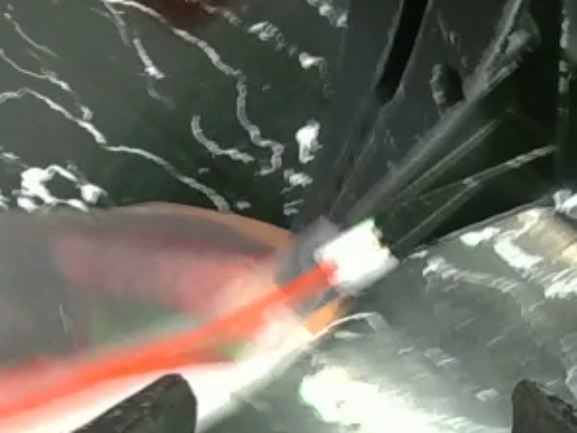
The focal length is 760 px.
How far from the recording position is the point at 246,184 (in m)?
0.43

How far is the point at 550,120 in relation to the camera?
6.85 inches

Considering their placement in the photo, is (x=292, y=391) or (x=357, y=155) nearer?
(x=357, y=155)

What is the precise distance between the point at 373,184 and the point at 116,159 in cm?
28.5

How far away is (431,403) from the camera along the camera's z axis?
406 mm

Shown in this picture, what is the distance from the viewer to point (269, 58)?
1.499 feet

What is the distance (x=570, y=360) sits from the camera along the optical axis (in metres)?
0.42

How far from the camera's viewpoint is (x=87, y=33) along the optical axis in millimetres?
455

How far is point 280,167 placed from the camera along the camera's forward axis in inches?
17.29

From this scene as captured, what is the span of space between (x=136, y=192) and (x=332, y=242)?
0.26 metres

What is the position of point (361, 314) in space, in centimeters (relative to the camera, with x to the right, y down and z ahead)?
(4.1, 5.5, 41.8)

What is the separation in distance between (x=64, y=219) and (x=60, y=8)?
4.95 inches

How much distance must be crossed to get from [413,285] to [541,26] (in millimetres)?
291

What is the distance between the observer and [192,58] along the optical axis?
1.491ft

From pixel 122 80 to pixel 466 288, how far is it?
22.9 centimetres

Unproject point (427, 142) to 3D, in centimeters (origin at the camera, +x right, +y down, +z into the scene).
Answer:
(3.0, -1.6, 16.2)

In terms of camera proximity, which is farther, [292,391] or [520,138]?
[292,391]

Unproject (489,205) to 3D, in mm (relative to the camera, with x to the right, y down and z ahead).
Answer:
(54, -3, 199)

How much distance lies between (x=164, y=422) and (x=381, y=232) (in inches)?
3.06

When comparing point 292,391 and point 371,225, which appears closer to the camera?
point 371,225

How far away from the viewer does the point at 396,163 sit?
6.66 inches
